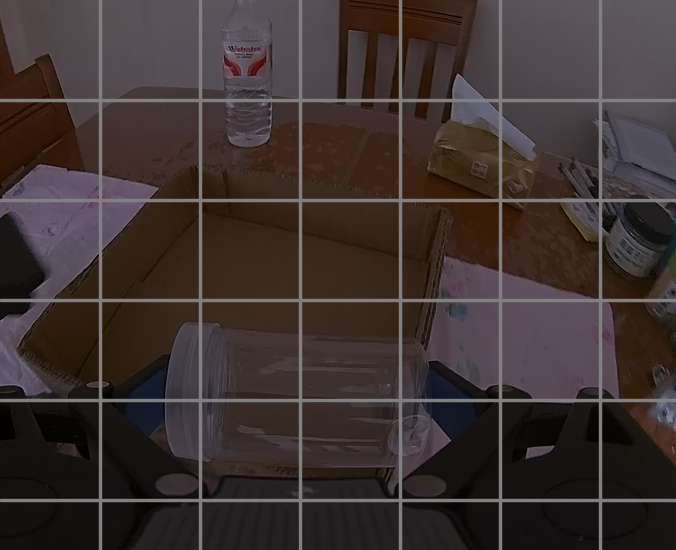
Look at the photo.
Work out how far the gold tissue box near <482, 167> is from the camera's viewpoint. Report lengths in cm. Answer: Approximately 46.7 cm
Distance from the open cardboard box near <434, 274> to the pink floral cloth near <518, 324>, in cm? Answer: Approximately 12.0 cm
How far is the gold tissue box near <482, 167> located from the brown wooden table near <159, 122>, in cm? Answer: Approximately 48.2 cm
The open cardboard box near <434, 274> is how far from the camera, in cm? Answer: Approximately 30.0 cm
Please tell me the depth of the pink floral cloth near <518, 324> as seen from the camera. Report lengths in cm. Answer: Approximately 35.7 cm
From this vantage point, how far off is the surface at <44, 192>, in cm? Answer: Approximately 44.6 cm
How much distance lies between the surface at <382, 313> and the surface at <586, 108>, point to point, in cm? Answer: Approximately 116.4 cm
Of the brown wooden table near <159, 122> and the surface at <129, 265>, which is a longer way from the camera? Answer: The brown wooden table near <159, 122>
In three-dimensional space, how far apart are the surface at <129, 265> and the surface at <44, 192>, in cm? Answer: Approximately 26.2 cm
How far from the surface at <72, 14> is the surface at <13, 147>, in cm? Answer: Approximately 119.7 cm
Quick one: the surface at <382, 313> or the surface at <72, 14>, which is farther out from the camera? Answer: The surface at <72, 14>
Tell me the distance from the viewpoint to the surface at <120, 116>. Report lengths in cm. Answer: Approximately 60.2 cm
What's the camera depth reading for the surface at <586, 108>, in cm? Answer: Approximately 106.0 cm
